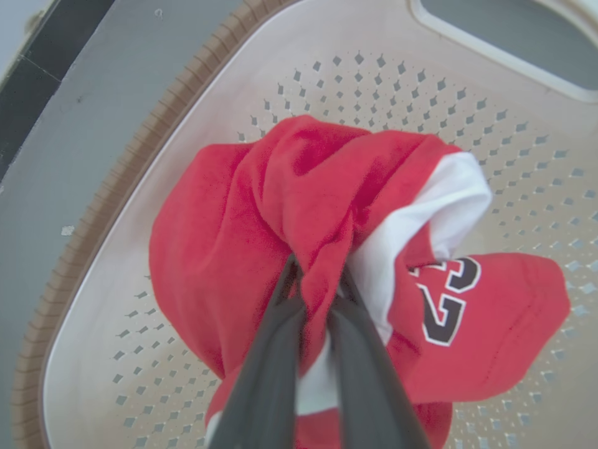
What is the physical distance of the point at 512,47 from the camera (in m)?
0.279

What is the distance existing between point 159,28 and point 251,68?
10.41 inches

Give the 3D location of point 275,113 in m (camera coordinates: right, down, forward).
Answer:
(-0.014, -0.065, 0.177)

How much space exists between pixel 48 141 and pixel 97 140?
0.191 feet

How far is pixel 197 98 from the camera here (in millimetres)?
150

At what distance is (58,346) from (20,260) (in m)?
0.221

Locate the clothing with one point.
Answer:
[217,231]

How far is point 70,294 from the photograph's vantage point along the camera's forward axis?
15.4 cm

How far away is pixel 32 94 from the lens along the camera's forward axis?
13.15 inches

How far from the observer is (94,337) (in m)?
0.180

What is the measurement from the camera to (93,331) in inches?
6.99

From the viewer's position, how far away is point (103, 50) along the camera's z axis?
34.1 cm

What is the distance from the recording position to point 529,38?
27.8 cm

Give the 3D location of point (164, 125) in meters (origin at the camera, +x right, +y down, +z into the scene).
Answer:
(-0.064, -0.047, 0.148)

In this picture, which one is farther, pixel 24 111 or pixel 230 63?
pixel 24 111

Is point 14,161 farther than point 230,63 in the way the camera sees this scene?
Yes

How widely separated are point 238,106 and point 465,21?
27.6 cm

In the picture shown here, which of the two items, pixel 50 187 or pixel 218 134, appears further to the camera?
pixel 50 187
